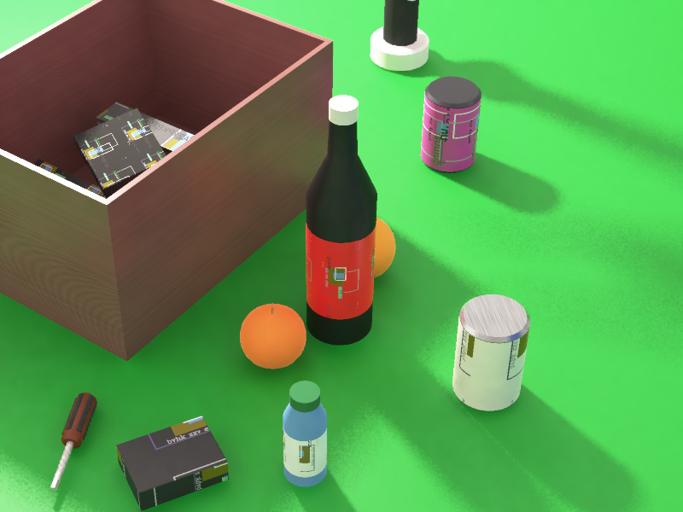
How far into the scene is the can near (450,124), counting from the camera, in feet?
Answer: Its depth is about 5.4 feet.
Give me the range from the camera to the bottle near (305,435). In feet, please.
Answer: Depth: 4.1 feet.
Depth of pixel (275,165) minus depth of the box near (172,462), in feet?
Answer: About 0.9 feet further away.
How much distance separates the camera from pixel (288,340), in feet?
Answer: I'd say 4.5 feet.
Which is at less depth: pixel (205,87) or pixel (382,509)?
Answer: Pixel (382,509) is closest.
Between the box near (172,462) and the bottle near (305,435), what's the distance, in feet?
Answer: Close to 0.5 feet.
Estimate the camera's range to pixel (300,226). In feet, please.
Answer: It's about 5.3 feet away.
